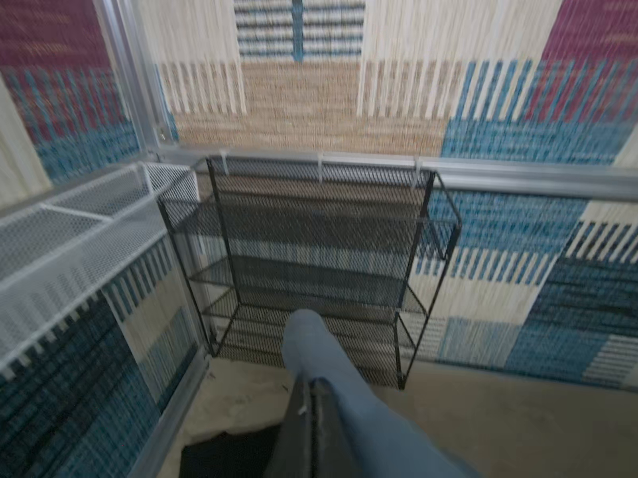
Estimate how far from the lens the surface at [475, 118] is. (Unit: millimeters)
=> 349 mm.
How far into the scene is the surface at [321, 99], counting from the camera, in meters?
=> 0.360 m.
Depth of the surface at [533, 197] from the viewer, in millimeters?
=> 397 mm.
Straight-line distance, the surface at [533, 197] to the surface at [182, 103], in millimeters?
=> 531 mm.
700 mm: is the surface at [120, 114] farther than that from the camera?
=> No.
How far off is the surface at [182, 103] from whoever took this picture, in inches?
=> 15.2 in.
